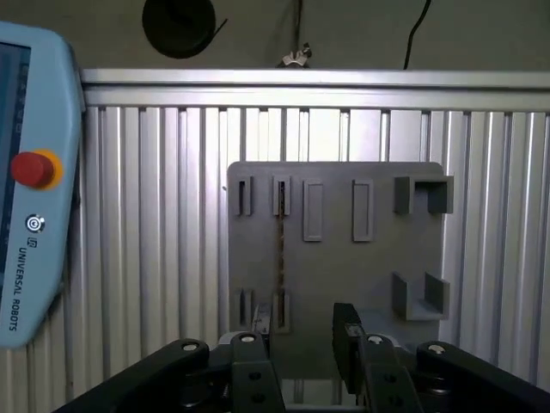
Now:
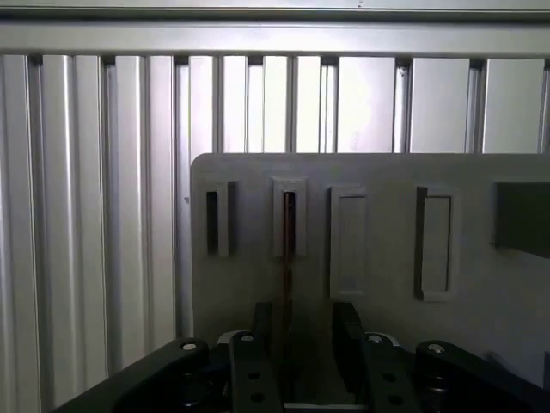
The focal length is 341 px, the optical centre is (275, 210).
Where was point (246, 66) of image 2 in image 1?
[258, 114]
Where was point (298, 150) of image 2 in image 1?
[287, 160]
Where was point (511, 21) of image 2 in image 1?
[403, 89]
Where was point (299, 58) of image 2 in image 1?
[287, 109]
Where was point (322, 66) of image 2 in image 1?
[300, 114]
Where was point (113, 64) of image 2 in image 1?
[184, 113]
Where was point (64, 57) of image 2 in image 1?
[158, 109]
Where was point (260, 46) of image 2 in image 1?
[267, 102]
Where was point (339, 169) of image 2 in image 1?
[309, 170]
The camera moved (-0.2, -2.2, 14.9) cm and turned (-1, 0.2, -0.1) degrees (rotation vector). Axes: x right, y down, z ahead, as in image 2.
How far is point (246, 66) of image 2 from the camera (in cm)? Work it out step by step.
In image 1: (258, 114)
Lens distortion: small
With the camera's turn undone = (258, 114) rotated by (1, -0.2, 0.1) degrees = (257, 107)
Parallax in y = 107 - 66 = 41 px
Pixels from centre = 107 - 210 = -103 px
Depth = (focal length * move down - pixels from centre * move ahead) / parallax = (341 * (-2.2) - (-103) * 14.9) / 41 = (-750.2 - (-1534.7)) / 41 = 784.5 / 41 = 19.1 cm
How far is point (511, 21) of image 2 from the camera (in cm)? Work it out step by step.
In image 1: (403, 89)
Lens distortion: small
With the camera's turn undone = (403, 89) rotated by (1, -0.2, 0.1) degrees = (403, 83)
Parallax in x = 403 - 511 = -108 px
Pixels from centre = 403 - 275 = 128 px
Depth = (focal length * move right - pixels from centre * move ahead) / parallax = (341 * (-0.2) - 128 * 14.9) / (-108) = (-68.2 - 1907.2) / (-108) = -1975.4 / (-108) = 18.3 cm
